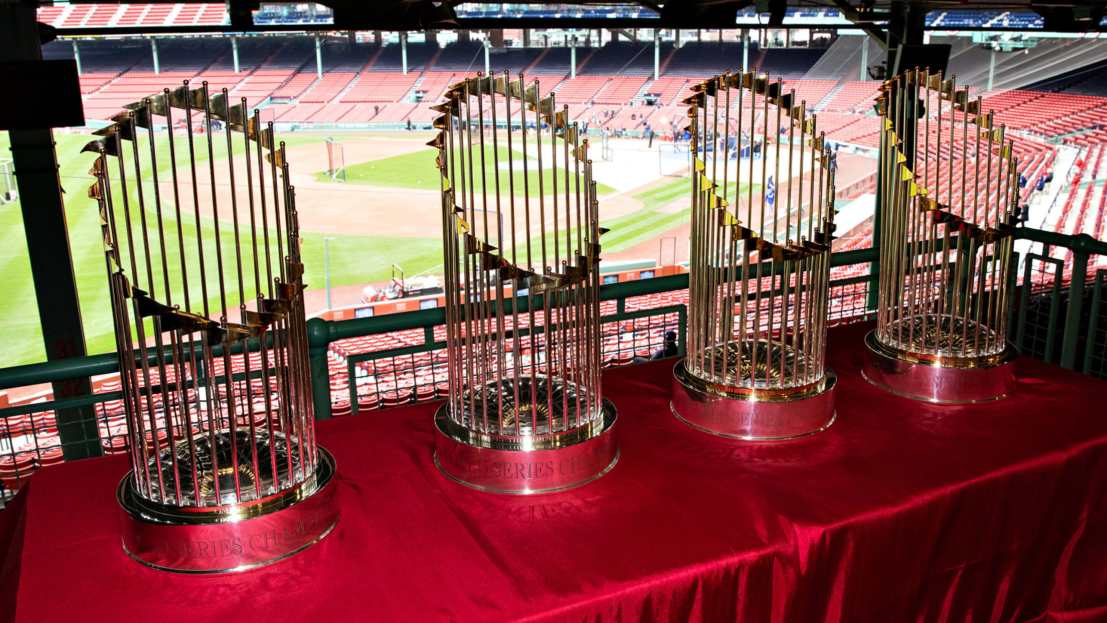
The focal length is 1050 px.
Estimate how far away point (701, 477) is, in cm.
147.6
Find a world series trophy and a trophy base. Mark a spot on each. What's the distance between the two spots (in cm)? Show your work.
World series trophy: at (193, 344), depth: about 138.6 cm
Trophy base: at (229, 525), depth: about 127.2 cm
Gap across the image: about 23.2 cm
Depth gap = 138.6 - 127.2 = 11.4 cm
Straight-line distance = sqrt(gap across the image^2 + depth gap^2) = sqrt(23.2^2 + 11.4^2) = 25.8 cm
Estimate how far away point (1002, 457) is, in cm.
150.9
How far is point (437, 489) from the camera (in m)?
1.453
